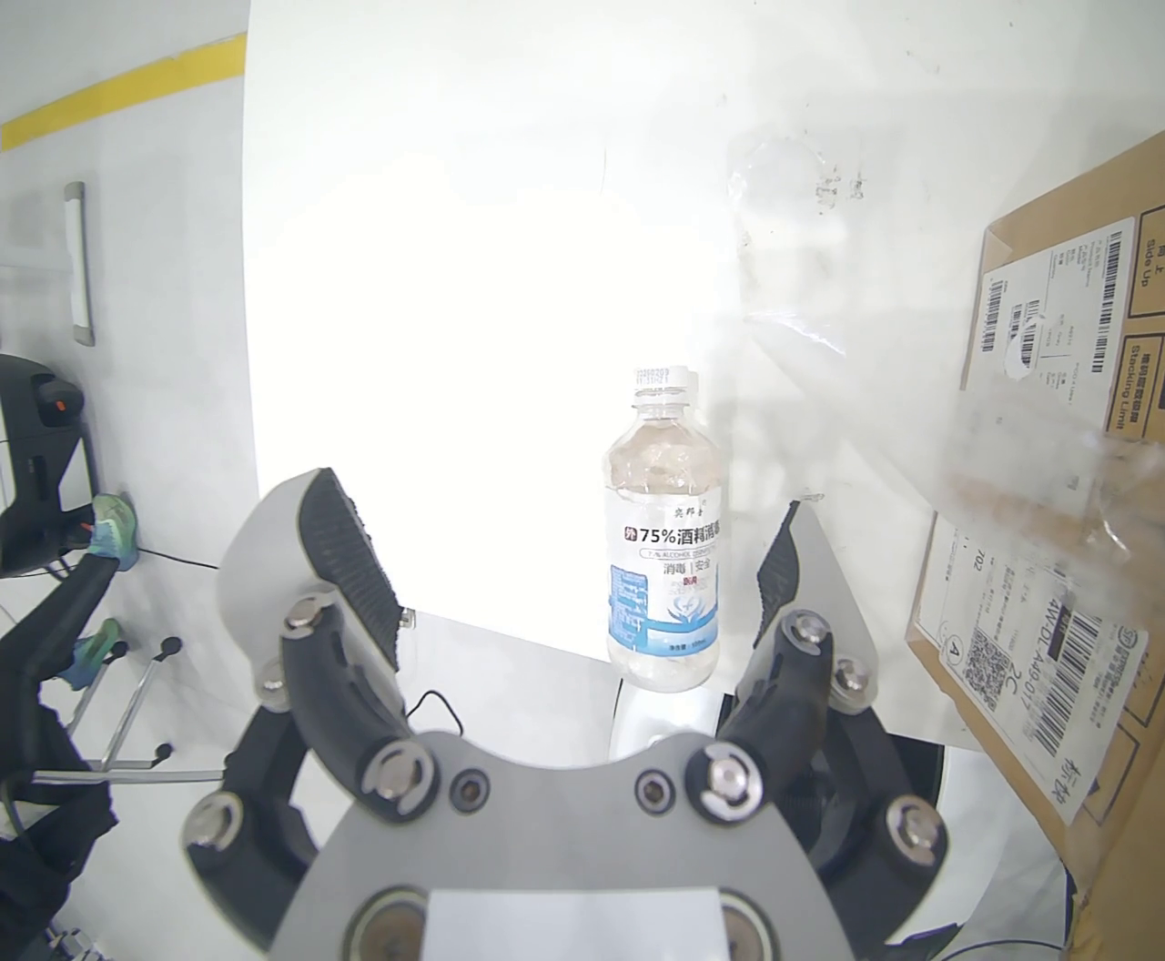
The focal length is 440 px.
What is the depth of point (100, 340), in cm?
124.6
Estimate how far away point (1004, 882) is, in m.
0.686
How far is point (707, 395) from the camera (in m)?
0.258
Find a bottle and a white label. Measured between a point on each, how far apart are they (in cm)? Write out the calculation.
Bottle: at (661, 471), depth: about 21.9 cm
White label: at (653, 622), depth: about 23.0 cm
Offset in the image plane: about 7.9 cm
Depth offset = 23.0 - 21.9 = 1.1 cm
Straight-line distance = sqrt(offset in the image plane^2 + depth offset^2) = sqrt(7.9^2 + 1.1^2) = 8.0 cm
